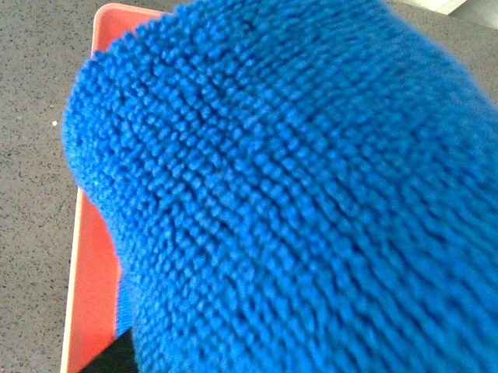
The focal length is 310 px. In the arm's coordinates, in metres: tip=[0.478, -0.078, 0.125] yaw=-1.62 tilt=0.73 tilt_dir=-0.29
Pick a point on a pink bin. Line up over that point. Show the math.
Pink bin: at (90, 264)
Going straight down, the gripper lands at: (273, 259)
Error right in the image ≈ -0.091 m
Error up in the image ≈ -0.010 m
Image right, in the arm's axes = (cos(yaw), sin(yaw)) = (cos(-1.62), sin(-1.62)) = (-0.049, -0.999)
Image up, in the arm's axes = (-sin(yaw), cos(yaw)) = (0.999, -0.049)
Move = error right × image right + error up × image up = -0.091 × (-0.049, -0.999) + (-0.010) × (0.999, -0.049) = (-0.006, 0.091) m
New position = tip + move = (0.478, -0.078) + (-0.006, 0.091) = (0.472, 0.013) m
Length of the move = √((-0.006)² + 0.091²) = 0.091 m
Already lined up (within 0.02 m)? 0.091 ≥ 0.02, so no
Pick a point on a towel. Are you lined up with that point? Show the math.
Towel: at (296, 194)
Going straight down, the gripper lands at: (273, 259)
Error right in the image ≈ -0.008 m (measured parallel to the ground, though from here the point appears right of the landing spot)
Error up in the image ≈ 0.015 m
Image right, in the arm's axes = (cos(yaw), sin(yaw)) = (cos(-1.62), sin(-1.62)) = (-0.049, -0.999)
Image up, in the arm's axes = (-sin(yaw), cos(yaw)) = (0.999, -0.049)
Move = error right × image right + error up × image up = -0.008 × (-0.049, -0.999) + 0.015 × (0.999, -0.049) = (0.015, 0.007) m
New position = tip + move = (0.478, -0.078) + (0.015, 0.007) = (0.493, -0.071) m
Length of the move = √(0.015² + 0.007²) = 0.017 m
Lined up (within 0.02 m)? 0.017 < 0.02, so yes
